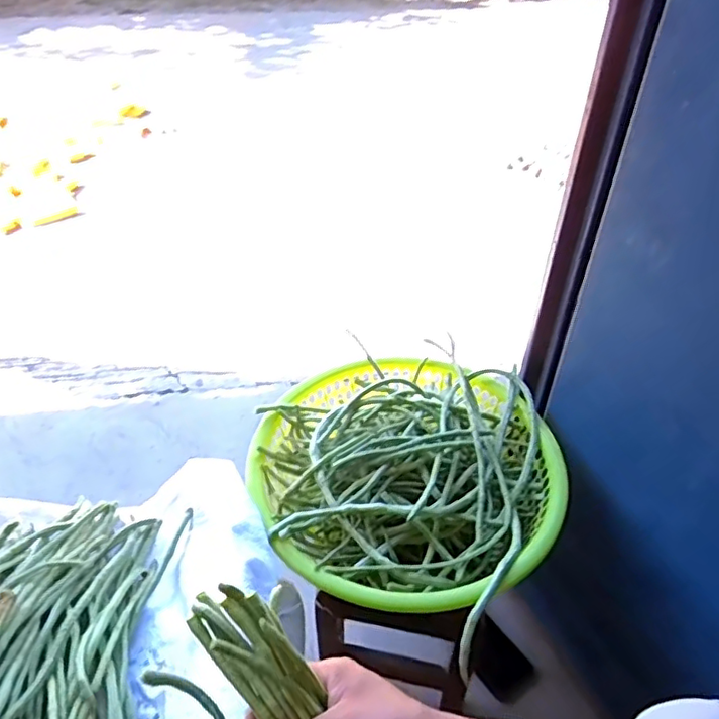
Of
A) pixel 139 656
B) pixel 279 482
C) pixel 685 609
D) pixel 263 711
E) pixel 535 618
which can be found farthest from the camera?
pixel 535 618

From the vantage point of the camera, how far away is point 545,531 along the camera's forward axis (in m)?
0.589

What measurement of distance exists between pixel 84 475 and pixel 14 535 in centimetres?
55.2

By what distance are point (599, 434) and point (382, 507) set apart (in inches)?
9.48

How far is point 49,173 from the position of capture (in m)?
2.466

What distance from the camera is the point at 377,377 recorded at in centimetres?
78.7

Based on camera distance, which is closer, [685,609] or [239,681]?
[239,681]

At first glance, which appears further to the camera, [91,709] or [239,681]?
[91,709]

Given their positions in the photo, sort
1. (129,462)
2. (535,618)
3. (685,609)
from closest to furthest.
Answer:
1. (685,609)
2. (535,618)
3. (129,462)

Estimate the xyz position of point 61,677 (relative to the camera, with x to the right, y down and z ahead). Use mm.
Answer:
(-235, 250, 463)

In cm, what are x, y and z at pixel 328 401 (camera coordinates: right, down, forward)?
(-4.1, 5.5, 76.6)

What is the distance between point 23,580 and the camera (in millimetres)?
508

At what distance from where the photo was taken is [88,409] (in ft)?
3.968

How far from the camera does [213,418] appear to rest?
1217 millimetres

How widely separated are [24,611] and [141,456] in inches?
25.62

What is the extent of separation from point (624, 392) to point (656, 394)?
0.105 ft

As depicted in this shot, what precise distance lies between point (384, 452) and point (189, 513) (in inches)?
8.55

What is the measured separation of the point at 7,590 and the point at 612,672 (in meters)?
0.693

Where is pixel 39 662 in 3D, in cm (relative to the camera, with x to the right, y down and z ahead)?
(-25.8, 24.4, 47.5)

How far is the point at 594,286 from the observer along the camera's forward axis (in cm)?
59.8

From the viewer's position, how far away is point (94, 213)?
82.42 inches

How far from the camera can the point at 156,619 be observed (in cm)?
53.7

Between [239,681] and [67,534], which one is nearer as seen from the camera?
[239,681]
